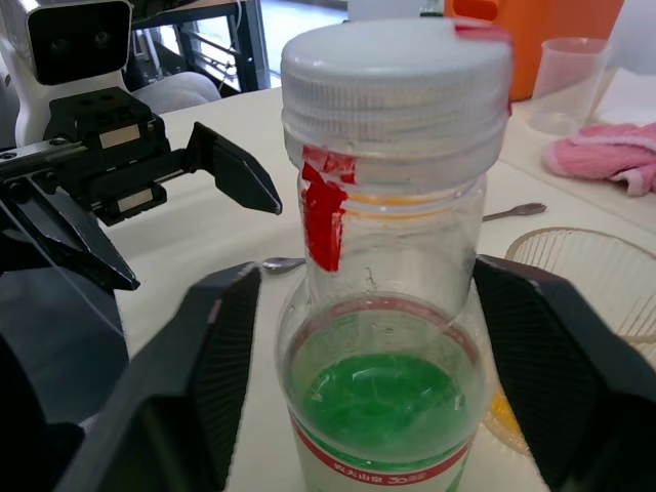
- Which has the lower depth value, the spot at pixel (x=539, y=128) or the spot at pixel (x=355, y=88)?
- the spot at pixel (x=355, y=88)
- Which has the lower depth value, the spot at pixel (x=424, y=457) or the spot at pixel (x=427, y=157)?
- the spot at pixel (x=427, y=157)
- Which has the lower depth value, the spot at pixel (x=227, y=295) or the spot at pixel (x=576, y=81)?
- the spot at pixel (x=227, y=295)
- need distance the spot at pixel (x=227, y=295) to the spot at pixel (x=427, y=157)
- ~45 mm
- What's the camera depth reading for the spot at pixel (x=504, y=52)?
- ~63 mm
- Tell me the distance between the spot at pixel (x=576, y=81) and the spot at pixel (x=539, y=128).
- ~61 mm
